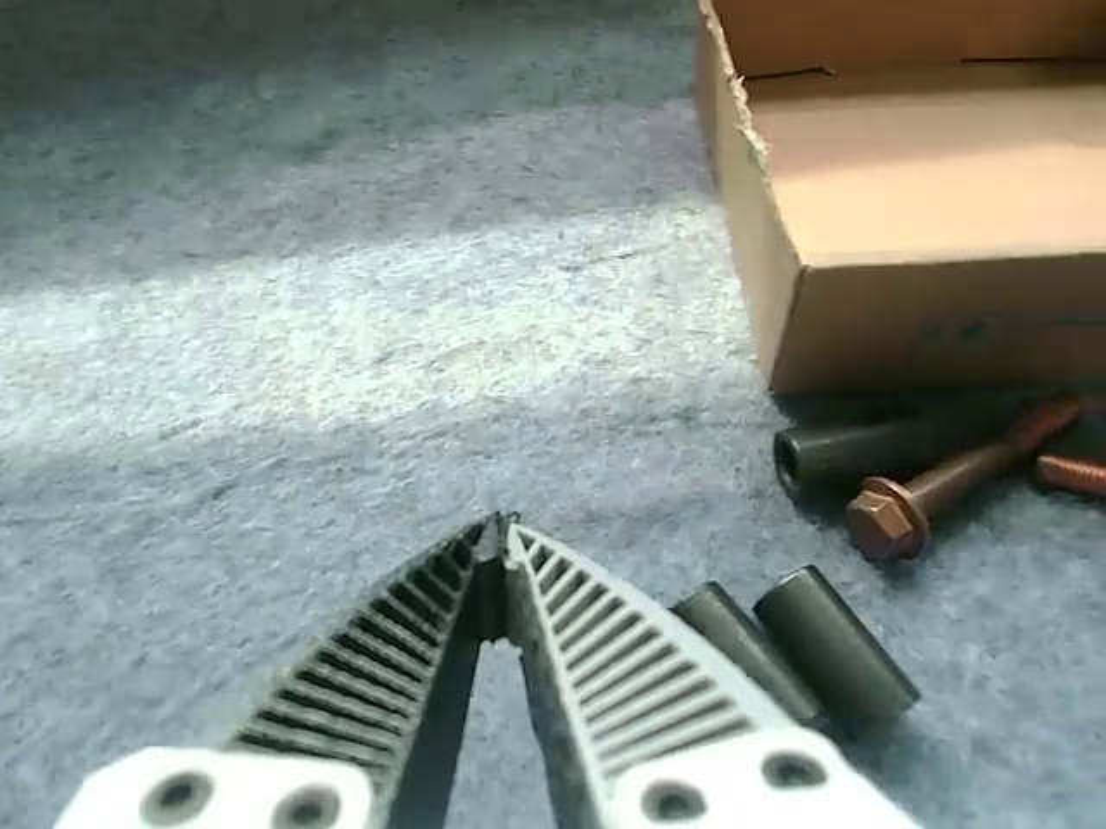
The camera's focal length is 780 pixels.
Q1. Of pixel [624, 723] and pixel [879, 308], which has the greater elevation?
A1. Pixel [624, 723]

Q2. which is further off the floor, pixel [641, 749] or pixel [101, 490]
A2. Pixel [641, 749]

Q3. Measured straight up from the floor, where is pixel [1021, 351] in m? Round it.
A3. ~0.02 metres

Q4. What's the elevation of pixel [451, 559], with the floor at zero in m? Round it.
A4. ~0.07 metres

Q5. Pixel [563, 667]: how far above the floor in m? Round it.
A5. ~0.09 metres

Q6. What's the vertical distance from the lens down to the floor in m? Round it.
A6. ~0.18 metres

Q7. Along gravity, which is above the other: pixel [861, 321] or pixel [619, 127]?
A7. Pixel [861, 321]

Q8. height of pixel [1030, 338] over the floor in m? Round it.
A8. ~0.02 metres

